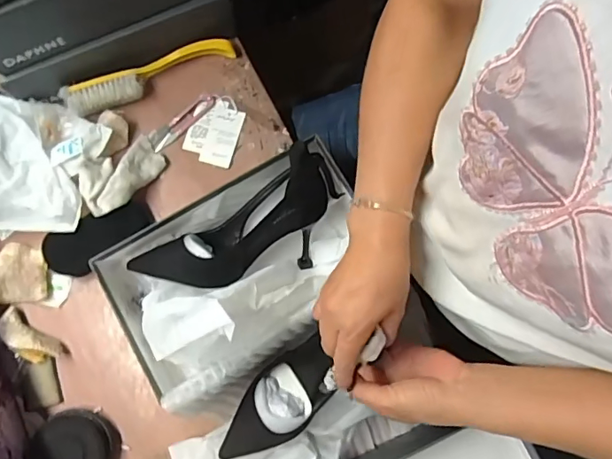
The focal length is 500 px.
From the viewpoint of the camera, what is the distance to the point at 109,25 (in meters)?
0.57

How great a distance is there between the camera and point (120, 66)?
0.64 m

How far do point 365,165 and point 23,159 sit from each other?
43.4 centimetres

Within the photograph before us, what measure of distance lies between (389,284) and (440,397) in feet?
0.37

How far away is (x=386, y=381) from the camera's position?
499 mm

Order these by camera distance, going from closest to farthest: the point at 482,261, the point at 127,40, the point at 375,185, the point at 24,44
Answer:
the point at 482,261, the point at 375,185, the point at 24,44, the point at 127,40

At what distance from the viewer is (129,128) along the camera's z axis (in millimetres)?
668

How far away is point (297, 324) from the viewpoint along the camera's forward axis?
53.4 cm

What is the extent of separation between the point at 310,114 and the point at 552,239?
45.7cm

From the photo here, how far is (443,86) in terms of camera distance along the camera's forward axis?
407 mm

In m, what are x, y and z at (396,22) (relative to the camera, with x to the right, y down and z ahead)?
(0.070, -0.160, 0.394)

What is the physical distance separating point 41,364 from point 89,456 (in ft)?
0.42

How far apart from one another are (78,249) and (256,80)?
0.32 metres

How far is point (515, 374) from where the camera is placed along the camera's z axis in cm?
43.6

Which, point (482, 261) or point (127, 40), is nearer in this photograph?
point (482, 261)

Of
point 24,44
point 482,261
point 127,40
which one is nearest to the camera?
point 482,261

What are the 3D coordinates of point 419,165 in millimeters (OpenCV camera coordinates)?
(94, -53, 424)

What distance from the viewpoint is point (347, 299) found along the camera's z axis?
1.388 feet

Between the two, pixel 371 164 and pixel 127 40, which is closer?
pixel 371 164

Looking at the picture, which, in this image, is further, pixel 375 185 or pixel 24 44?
pixel 24 44

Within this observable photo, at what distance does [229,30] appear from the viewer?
66.9cm

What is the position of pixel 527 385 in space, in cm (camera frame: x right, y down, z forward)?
(18.1, 12.8, 42.3)

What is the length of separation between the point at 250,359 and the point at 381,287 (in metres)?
0.18
